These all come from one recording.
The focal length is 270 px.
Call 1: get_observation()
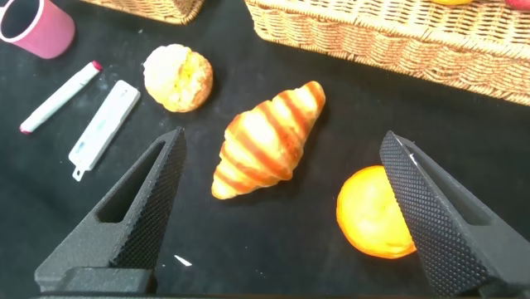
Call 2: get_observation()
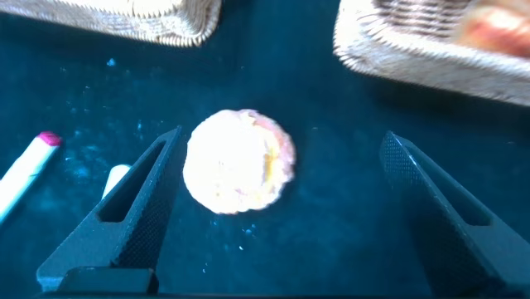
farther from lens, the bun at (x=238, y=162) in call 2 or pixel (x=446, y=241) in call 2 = bun at (x=238, y=162) in call 2
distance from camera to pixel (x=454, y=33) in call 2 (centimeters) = 17.7
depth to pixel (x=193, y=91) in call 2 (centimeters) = 21.6
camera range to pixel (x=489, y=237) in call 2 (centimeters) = 7.4
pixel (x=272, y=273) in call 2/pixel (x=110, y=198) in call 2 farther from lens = pixel (x=272, y=273) in call 2
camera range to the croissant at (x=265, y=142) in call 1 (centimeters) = 24.8
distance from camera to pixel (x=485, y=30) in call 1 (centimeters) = 25.2
